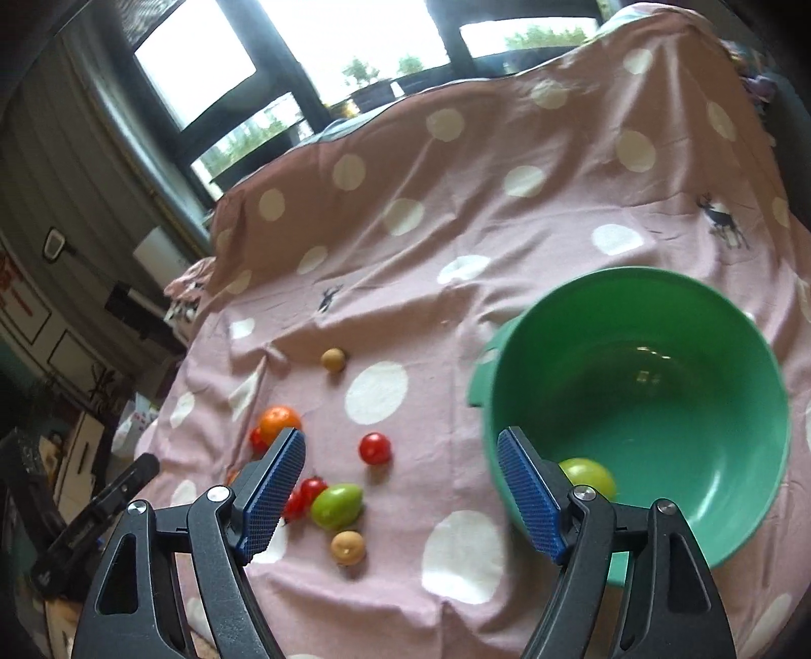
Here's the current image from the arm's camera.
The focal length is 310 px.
Operator: Can the hand, opened 5.2 cm, get around the tomato?
Robot: Yes.
Operator: If I drew a straight line from the tomato at [376, 448] to the brown fruit at [348, 547], how long would it be?
Robot: 8.4 cm.
Operator: How far is the brown fruit at [348, 547] from me, looking through this camera?
Robot: 19.4 cm.
Operator: I want to know how far the green fruit at [336, 504] is from the camera.
Robot: 21.5 cm.
